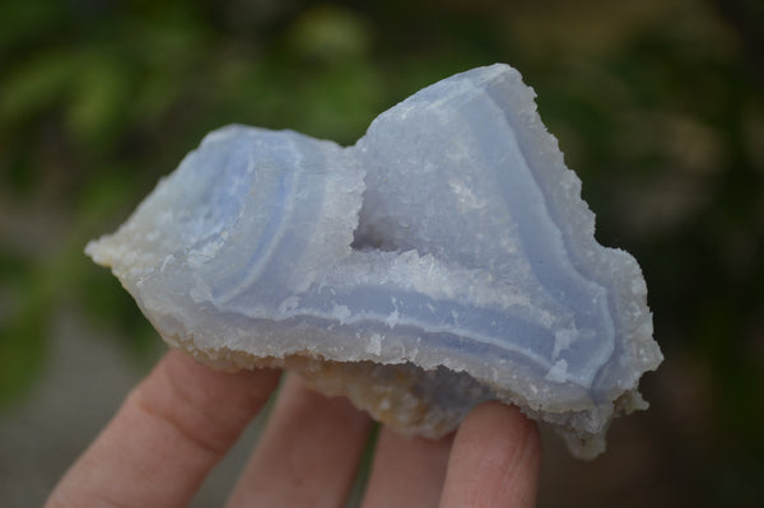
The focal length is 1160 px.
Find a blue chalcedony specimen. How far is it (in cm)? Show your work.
Pixel: (397, 262)
Edge pixels: (92, 242), (647, 308)
Size in the image = √((647 - 92)² + (308 - 242)²) = 559 px
Physical size ≈ 9.3 cm
Distance = focal length × physical size / size in the image = 1160 × 9.3 / 559 = 19.3 cm
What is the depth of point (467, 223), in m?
0.195
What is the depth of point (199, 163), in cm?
21.8
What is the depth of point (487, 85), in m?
0.193
